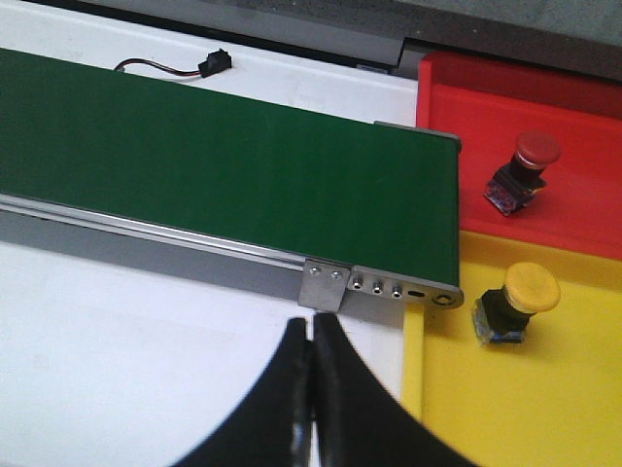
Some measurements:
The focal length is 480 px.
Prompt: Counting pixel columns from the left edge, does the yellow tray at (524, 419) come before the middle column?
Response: no

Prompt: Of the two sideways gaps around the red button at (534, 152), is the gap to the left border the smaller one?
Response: no

